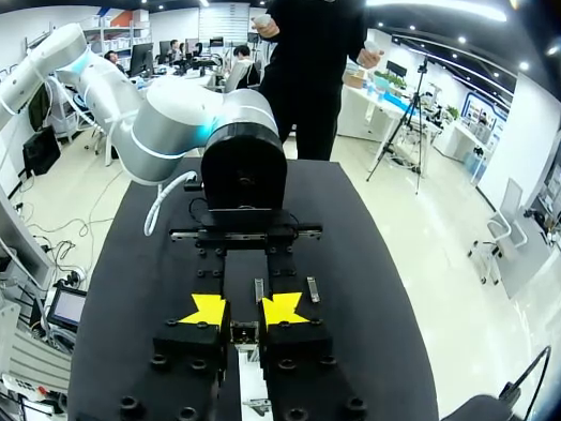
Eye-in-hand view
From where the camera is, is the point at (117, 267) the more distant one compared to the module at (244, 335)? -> yep
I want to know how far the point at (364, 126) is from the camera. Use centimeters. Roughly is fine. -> Its depth is about 292 cm.
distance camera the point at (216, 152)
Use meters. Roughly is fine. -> The point at (216, 152) sits about 0.15 m away.
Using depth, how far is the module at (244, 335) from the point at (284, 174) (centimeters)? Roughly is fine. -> It's about 12 cm.
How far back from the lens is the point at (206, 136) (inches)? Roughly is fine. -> Roughly 12 in from the viewpoint.
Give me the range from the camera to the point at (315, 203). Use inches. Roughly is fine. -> Roughly 23 in.
